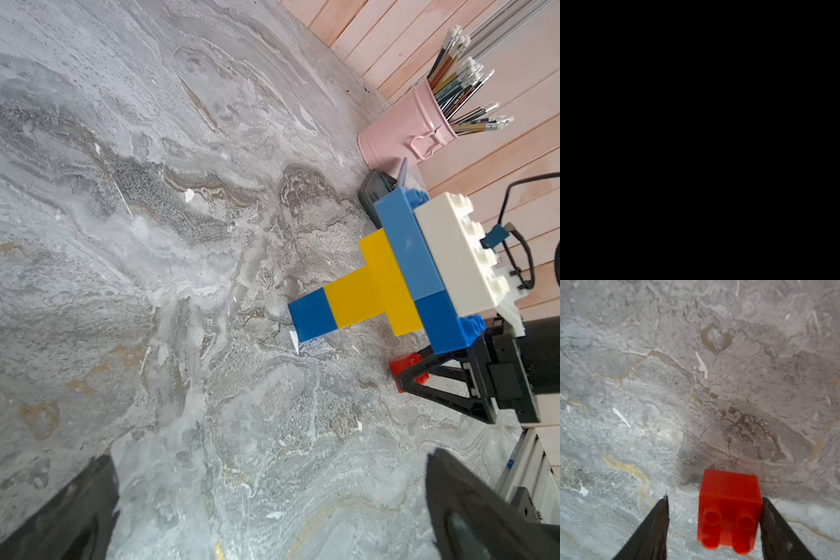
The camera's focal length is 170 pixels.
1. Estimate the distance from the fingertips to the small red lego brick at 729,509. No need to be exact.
13mm.
